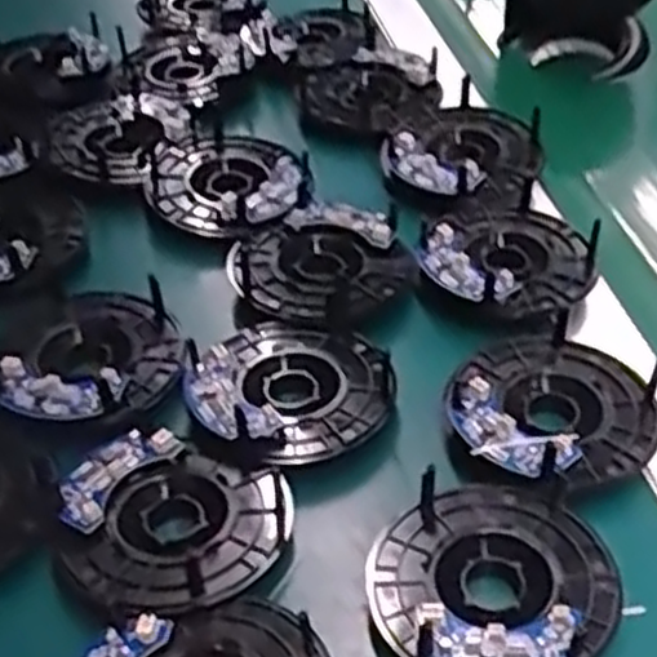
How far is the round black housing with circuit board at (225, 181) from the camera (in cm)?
60.2
